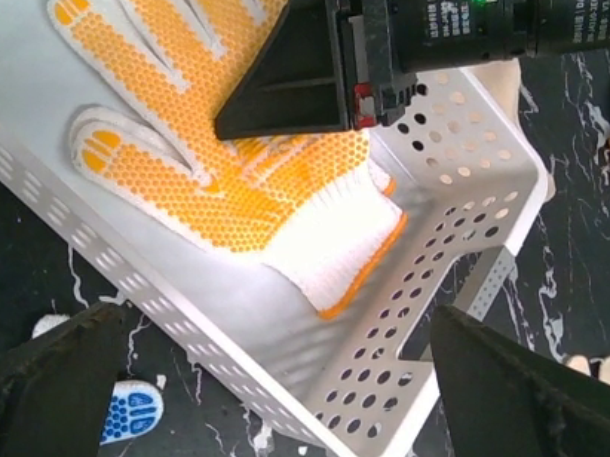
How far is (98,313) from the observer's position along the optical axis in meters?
0.133

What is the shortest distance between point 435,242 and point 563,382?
277mm

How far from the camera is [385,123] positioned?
10.67 inches

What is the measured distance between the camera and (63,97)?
291 mm

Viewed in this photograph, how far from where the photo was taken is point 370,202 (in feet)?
1.135

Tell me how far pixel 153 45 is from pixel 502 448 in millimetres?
272

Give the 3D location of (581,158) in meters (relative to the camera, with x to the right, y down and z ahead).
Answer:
(0.233, -0.059, 0.502)

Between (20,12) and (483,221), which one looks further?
(483,221)

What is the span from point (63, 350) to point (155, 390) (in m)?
0.183

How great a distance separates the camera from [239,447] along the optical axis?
0.997 feet

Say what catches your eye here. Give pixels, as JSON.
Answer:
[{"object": "basket floor", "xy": [129, 227]}]

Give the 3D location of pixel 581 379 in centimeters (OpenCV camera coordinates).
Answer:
(4.5, 2.5, 9.6)

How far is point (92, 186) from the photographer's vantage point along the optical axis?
290 mm

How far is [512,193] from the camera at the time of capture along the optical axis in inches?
13.83

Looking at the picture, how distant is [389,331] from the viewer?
328 millimetres

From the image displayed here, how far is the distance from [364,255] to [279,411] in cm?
11.9

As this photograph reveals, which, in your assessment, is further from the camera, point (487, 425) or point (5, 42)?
point (5, 42)

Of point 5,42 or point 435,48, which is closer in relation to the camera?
point 435,48
